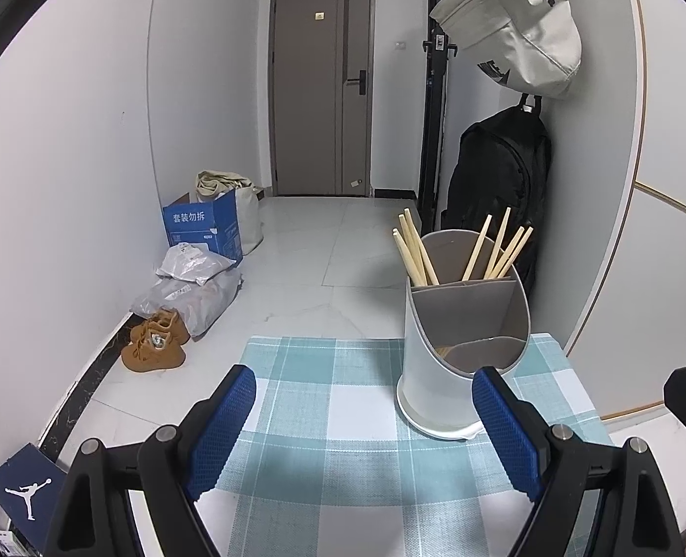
(1) In terms of distance to the camera, which is greater: the surface at (365, 502) or the surface at (582, 274)?
Solution: The surface at (582, 274) is the more distant one.
(2) In terms of distance to the camera, which is greater: the surface at (318, 422) or the surface at (522, 300)?
Solution: The surface at (318, 422) is the more distant one.
(3) In terms of distance to the camera, which is greater: the surface at (379, 499) or the surface at (197, 166)?
Solution: The surface at (197, 166) is the more distant one.
(4) Depth estimate for the surface at (278, 78), please.
Solution: Estimated at 2038 millimeters.
(5) For the log: distance between the surface at (197, 166) and the surface at (318, 422)?
Solution: approx 1588 millimeters
(6) What distance separates the surface at (365, 502) from the surface at (379, 499)?
Solution: About 12 millimeters apart.
(7) How far is the surface at (278, 78) to the surface at (522, 300)?
Solution: roughly 2538 millimeters
